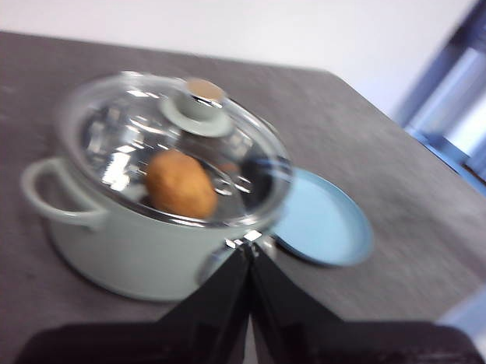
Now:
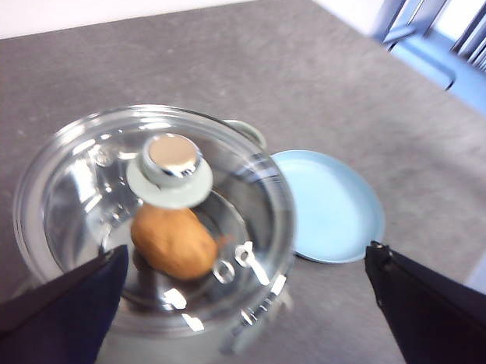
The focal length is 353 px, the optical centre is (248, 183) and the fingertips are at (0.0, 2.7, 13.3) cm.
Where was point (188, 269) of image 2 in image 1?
[187, 206]
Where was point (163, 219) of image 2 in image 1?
[177, 164]
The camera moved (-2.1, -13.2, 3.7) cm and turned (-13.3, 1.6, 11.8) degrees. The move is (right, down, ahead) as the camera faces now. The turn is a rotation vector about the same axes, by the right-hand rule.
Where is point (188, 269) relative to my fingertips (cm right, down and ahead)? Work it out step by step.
Match in image 1: (187, 206)
Lens distortion: small
Corrected for the turn = (187, 206) rotated by (13.3, -1.6, -11.8) degrees = (174, 137)
Parallax in y = 137 − 269 = -132 px
Pixels from centre = 137 − 183 = -46 px
Depth = (focal length × move down − pixels from centre × move ahead) / parallax = (353 × (-13.2) − (-46) × 3.7) / (-132) = (-4659.6 − (-170.2)) / (-132) = -4489.4 / (-132) = 34.0 cm
Right of the camera = (x − centre x) × depth / focal length = (188 − 248) × 34.0 / 353 = -5.8 cm
Down from the camera = (y − centre y) × depth / focal length = (269 − 183) × 34.0 / 353 = 8.3 cm
From the fingertips = (right, down, depth) − fingertips = (-5.8, 8.3, 34.0) − (0.0, 2.7, 13.3) = (-5.8, 5.6, 20.7) cm
Between the fingers? no
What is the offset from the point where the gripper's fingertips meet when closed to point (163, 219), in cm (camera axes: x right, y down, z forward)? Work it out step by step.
Match in image 1: (177, 164)
Lens distortion: small
Corrected for the turn = (177, 164) rotated by (13.3, -1.6, -11.8) degrees = (153, 96)
Parallax in y = 96 − 219 = -123 px
Pixels from centre = 96 − 183 = -87 px
Depth = (focal length × move down − pixels from centre × move ahead) / parallax = (353 × (-13.2) − (-87) × 3.7) / (-123) = (-4659.6 − (-321.9)) / (-123) = -4337.7 / (-123) = 35.3 cm
Right of the camera = (x − centre x) × depth / focal length = (163 − 248) × 35.3 / 353 = -8.5 cm
Down from the camera = (y − centre y) × depth / focal length = (219 − 183) × 35.3 / 353 = 3.6 cm
From the fingertips = (right, down, depth) − fingertips = (-8.5, 3.6, 35.3) − (0.0, 2.7, 13.3) = (-8.5, 0.9, 22.0) cm
Between the fingers? no
